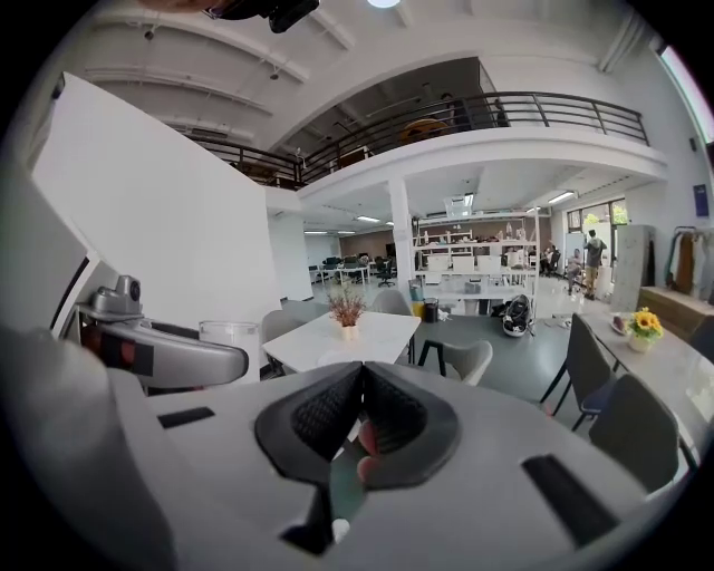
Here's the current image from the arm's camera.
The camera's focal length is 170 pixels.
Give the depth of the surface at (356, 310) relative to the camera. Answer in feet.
2.6
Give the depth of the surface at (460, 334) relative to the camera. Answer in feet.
6.5
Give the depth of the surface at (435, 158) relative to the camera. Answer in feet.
6.5
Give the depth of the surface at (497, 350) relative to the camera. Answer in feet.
4.8
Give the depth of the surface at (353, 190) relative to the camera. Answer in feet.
9.3
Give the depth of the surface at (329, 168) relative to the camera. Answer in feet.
10.6
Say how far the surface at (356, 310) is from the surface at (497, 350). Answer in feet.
5.8
